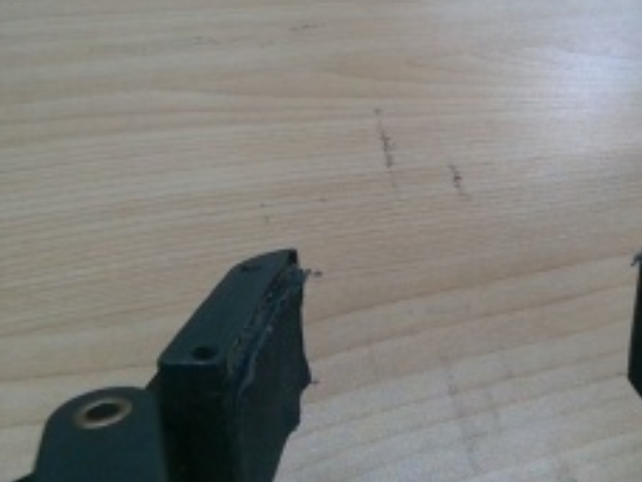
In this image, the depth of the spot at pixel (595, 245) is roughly 7in.
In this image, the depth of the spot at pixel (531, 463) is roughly 6in.
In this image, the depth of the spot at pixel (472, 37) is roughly 10in.
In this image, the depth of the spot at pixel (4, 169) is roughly 8in.
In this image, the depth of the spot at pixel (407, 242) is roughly 7in.
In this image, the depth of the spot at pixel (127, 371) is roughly 7in.
